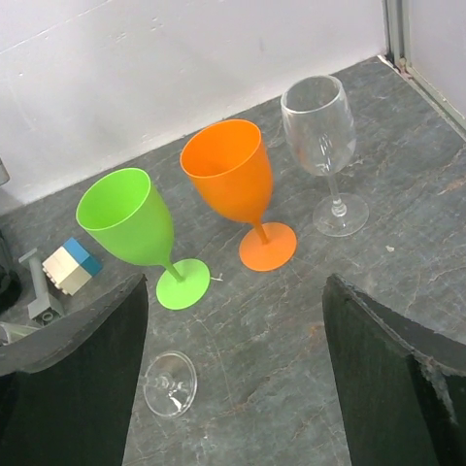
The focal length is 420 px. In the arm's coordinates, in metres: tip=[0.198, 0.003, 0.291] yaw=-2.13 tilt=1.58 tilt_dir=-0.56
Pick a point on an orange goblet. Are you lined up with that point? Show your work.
Orange goblet: at (225, 180)
Going straight down, the gripper lands at: (352, 455)
Offset right in the picture ≈ -0.059 m
Offset up in the picture ≈ 0.203 m
Picture right, in the arm's axes = (cos(yaw), sin(yaw)) = (cos(-2.13), sin(-2.13)) = (-0.531, -0.848)
Picture up, in the arm's axes = (-sin(yaw), cos(yaw)) = (0.848, -0.531)
Move = offset right × picture right + offset up × picture up = -0.059 × (-0.531, -0.848) + 0.203 × (0.848, -0.531) = (0.203, -0.058) m
Target = tip + move = (0.198, 0.003) + (0.203, -0.058) = (0.401, -0.055) m
Distance to move = √(0.203² + (-0.058)²) = 0.211 m
Lined up (within 0.02 m)? 0.211 ≥ 0.02, so no
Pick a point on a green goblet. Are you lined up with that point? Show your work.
Green goblet: at (125, 227)
Going straight down, the gripper lands at: (352, 455)
Offset right in the picture ≈ -0.160 m
Offset up in the picture ≈ 0.174 m
Picture right, in the arm's axes = (cos(yaw), sin(yaw)) = (cos(-2.13), sin(-2.13)) = (-0.531, -0.848)
Picture up, in the arm's axes = (-sin(yaw), cos(yaw)) = (0.848, -0.531)
Move = offset right × picture right + offset up × picture up = -0.160 × (-0.531, -0.848) + 0.174 × (0.848, -0.531) = (0.233, 0.043) m
Target = tip + move = (0.198, 0.003) + (0.233, 0.043) = (0.431, 0.046) m
Distance to move = √(0.233² + 0.043²) = 0.237 m
Lined up (within 0.02 m)? 0.237 ≥ 0.02, so no
